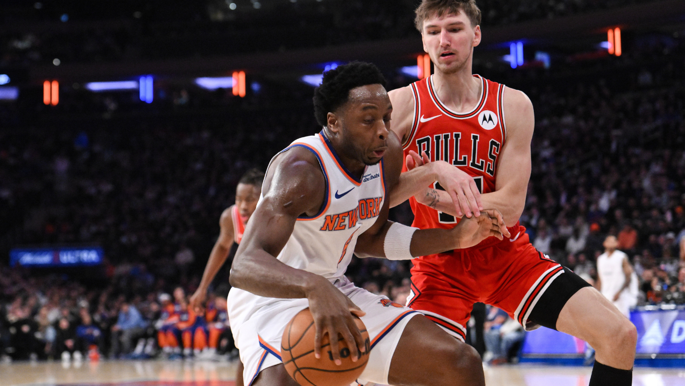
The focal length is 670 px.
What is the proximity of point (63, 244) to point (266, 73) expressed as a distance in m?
8.26

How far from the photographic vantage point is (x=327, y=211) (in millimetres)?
2945

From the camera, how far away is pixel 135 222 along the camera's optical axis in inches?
845

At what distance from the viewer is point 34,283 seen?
19266mm

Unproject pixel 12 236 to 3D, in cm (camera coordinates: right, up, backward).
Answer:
(-1077, -141, -2186)

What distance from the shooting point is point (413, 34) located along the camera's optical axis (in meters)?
20.0

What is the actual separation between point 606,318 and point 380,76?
1.61 metres

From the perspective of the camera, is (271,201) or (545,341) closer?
(271,201)

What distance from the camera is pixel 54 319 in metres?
15.1

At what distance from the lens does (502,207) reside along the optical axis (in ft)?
11.8

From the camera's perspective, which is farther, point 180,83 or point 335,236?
point 180,83

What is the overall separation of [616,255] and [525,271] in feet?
21.5

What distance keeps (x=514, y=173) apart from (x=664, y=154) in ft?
44.1

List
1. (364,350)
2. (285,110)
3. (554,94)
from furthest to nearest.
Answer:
(285,110) → (554,94) → (364,350)

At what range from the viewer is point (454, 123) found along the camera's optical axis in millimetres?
3820

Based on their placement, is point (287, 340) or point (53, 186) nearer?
point (287, 340)

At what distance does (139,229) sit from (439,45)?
18.8 metres

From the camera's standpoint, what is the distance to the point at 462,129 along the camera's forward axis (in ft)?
12.5

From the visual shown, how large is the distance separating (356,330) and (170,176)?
21496 millimetres

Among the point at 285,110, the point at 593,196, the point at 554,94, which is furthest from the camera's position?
the point at 285,110

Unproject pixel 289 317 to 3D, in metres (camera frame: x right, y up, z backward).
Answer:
(-0.23, -0.54, -2.92)

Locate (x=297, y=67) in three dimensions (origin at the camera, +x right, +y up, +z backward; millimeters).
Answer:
(-1418, 3958, -21203)

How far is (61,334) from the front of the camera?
14.8 metres
